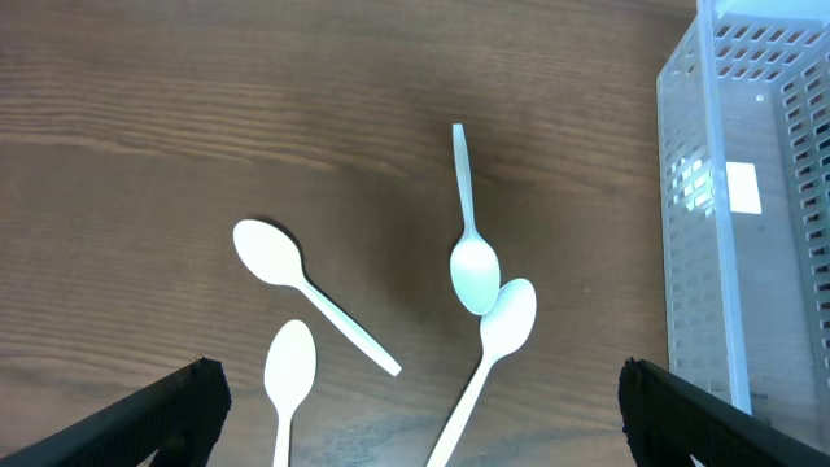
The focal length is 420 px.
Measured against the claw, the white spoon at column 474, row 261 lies right.
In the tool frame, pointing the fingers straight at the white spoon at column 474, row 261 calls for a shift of 4.2 cm to the right and 8.8 cm down.
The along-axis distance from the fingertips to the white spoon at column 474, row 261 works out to 20.9 cm.
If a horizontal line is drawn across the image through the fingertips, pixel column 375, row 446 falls below it.
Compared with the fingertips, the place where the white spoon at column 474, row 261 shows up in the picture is higher.
